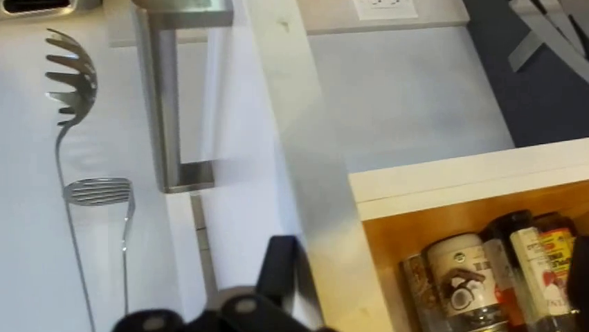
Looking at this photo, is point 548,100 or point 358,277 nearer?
point 358,277

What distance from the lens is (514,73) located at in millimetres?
922

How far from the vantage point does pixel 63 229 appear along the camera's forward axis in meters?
0.786

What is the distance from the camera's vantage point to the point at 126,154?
85.3cm

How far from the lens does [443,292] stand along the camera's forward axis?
0.654 metres

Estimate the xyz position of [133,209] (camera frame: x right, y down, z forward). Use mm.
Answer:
(-248, 68, 804)

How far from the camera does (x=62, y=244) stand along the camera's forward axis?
2.545 ft

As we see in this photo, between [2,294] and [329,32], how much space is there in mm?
705

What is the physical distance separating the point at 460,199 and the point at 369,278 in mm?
429

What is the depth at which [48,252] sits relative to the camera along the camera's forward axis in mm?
768

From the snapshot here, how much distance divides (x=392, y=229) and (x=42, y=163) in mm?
564

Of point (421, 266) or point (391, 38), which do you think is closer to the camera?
point (421, 266)

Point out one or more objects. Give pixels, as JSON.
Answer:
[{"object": "handle", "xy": [160, 88]}]

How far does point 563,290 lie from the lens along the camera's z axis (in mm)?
587

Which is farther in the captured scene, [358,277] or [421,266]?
[421,266]

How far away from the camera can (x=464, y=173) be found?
55.6 centimetres

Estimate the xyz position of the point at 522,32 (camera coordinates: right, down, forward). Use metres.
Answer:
(0.404, -0.237, 0.885)

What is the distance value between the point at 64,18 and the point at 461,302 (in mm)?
805
